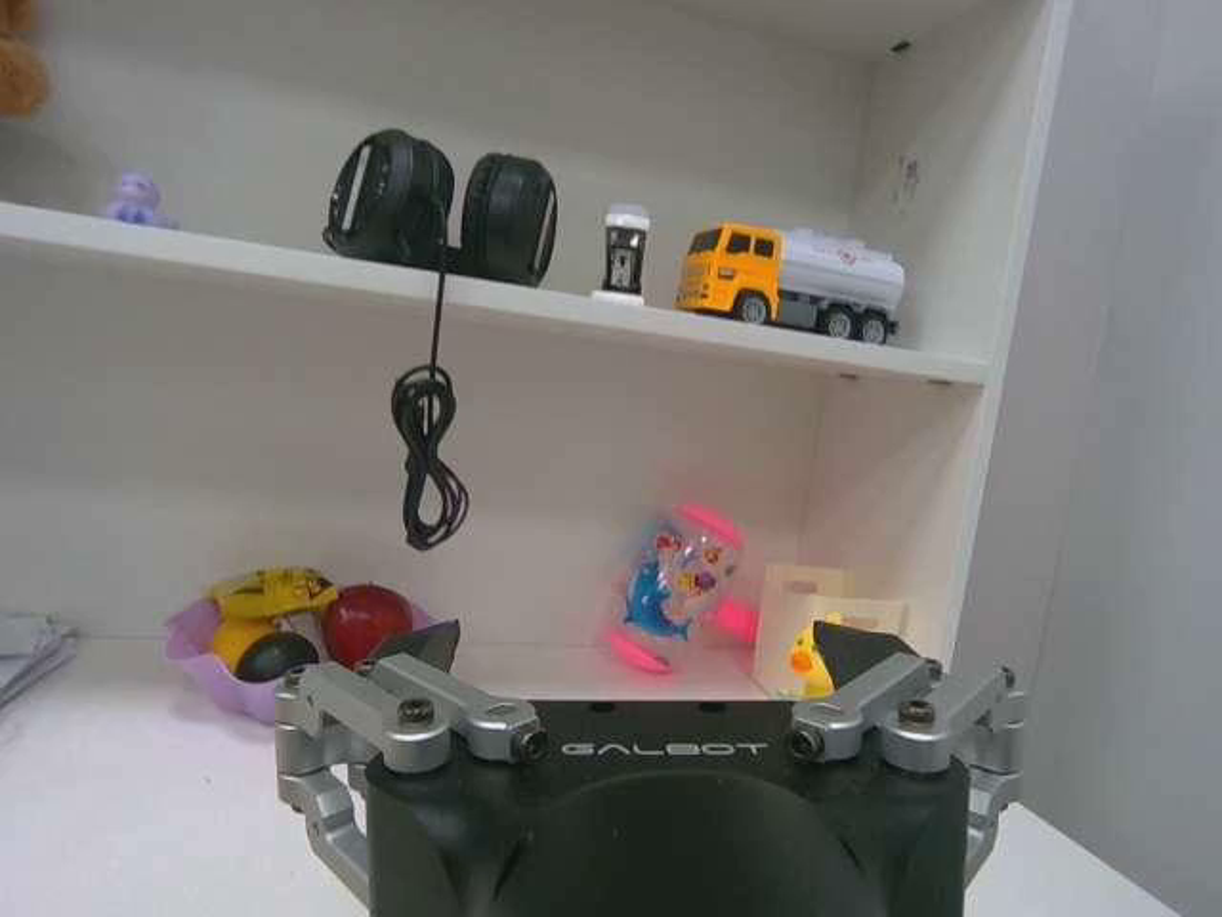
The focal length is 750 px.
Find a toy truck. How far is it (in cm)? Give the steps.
Location: (804, 277)
Opposite edges: (686, 260), (899, 296)
Size in pixels = sqrt((899 - 686)^2 + (296 - 260)^2) = 216 px
Real size ≈ 19.7 cm
Distance = focal length * real size / size in pixels = 750 * 19.7 / 216 = 68.4 cm
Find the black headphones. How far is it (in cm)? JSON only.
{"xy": [392, 195], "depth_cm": 49.2}
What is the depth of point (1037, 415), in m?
0.944
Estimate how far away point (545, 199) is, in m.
0.542
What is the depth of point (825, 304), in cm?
65.2
